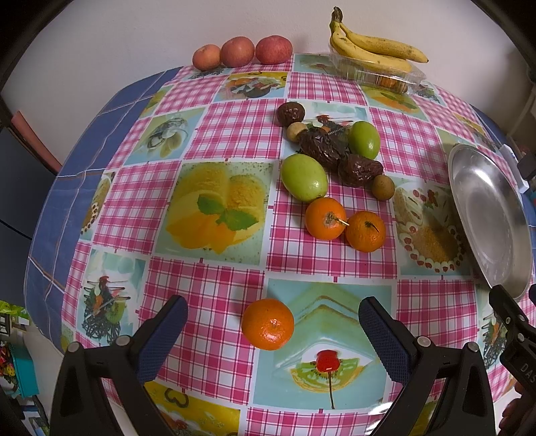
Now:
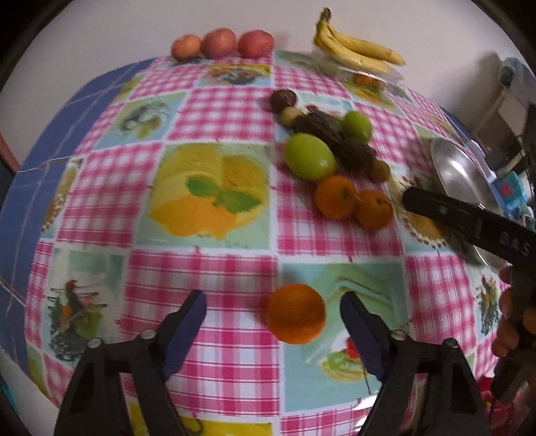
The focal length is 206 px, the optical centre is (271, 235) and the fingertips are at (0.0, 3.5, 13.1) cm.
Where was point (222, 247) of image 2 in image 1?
[221, 260]
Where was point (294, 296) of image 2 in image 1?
[264, 310]
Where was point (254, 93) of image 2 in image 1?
[265, 106]
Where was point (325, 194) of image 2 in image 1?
[312, 216]
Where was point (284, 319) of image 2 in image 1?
[253, 328]
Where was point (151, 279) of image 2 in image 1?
[165, 281]
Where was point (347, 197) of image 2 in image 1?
[331, 221]
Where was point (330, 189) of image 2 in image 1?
[317, 212]
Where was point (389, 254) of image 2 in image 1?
[379, 277]
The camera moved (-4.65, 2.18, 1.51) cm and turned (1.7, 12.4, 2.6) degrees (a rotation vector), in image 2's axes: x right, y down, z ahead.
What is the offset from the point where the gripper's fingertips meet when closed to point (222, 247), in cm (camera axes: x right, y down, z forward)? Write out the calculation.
Same point in image 1: (221, 260)
Lens distortion: small
Corrected for the turn = (221, 260) rotated by (-1.7, -12.4, -2.6) degrees = (171, 272)
Disparity in x = 171 - 222 = -51 px
Pixels from centre = 171 - 271 = -100 px
Depth = (focal length × move right - pixels from centre × move ahead) / disparity = (206 × (-4.65) - (-100) × 1.51) / (-51) = (-957.9 - (-151)) / (-51) = -806.9 / (-51) = 15.8 cm
Right of the camera = (x - centre x) × depth / focal length = (222 - 271) × 15.8 / 206 = -3.8 cm
Down from the camera = (y - centre y) × depth / focal length = (247 - 235) × 15.8 / 206 = 0.9 cm
Offset = (right, down, depth) - fingertips = (-3.8, 0.9, 15.8) - (0.0, 3.5, 13.1) = (-3.8, -2.6, 2.7) cm
Would the fingertips close on that exact spot? no
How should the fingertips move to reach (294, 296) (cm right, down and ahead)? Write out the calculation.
Same point in image 1: (264, 310)
Lens distortion: small
Corrected for the turn = (264, 310) rotated by (-1.7, -12.4, -2.6) degrees = (222, 321)
Disparity in x = 222 - 294 = -72 px
Pixels from centre = 222 - 271 = -49 px
Depth = (focal length × move right - pixels from centre × move ahead) / disparity = (206 × (-4.65) - (-49) × 1.51) / (-72) = (-957.9 - (-73.99)) / (-72) = -883.91 / (-72) = 12.3 cm
Right of the camera = (x - centre x) × depth / focal length = (294 - 271) × 12.3 / 206 = 1.4 cm
Down from the camera = (y - centre y) × depth / focal length = (296 - 235) × 12.3 / 206 = 3.6 cm
Offset = (right, down, depth) - fingertips = (1.4, 3.6, 12.3) - (0.0, 3.5, 13.1) = (1.4, 0.1, -0.8) cm
Would the fingertips close on that exact spot? yes
